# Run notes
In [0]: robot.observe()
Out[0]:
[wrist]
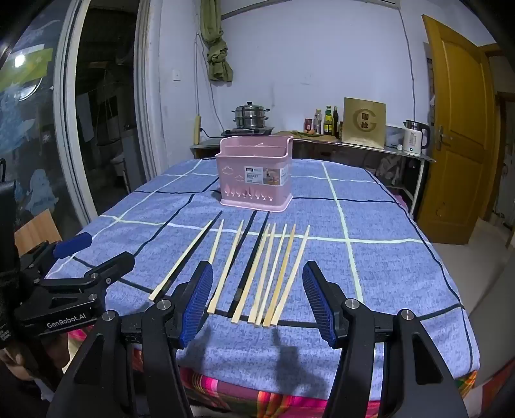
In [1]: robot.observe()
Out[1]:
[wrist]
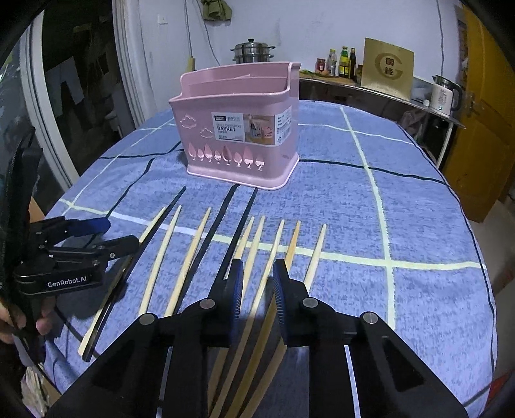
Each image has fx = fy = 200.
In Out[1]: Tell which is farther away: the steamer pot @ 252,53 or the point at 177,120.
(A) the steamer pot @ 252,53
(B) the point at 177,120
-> A
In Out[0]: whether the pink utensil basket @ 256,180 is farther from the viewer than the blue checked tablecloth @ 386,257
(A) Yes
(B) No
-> A
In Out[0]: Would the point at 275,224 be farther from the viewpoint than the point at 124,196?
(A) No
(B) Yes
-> A
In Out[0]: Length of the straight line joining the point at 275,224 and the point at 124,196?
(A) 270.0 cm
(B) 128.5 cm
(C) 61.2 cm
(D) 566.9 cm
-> A
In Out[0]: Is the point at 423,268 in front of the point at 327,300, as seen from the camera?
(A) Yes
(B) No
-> B
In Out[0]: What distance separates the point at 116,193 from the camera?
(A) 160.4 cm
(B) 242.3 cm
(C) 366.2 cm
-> B
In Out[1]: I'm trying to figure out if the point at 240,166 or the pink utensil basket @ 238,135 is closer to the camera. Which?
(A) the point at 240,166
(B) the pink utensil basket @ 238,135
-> B
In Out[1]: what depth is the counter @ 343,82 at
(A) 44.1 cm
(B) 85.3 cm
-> B
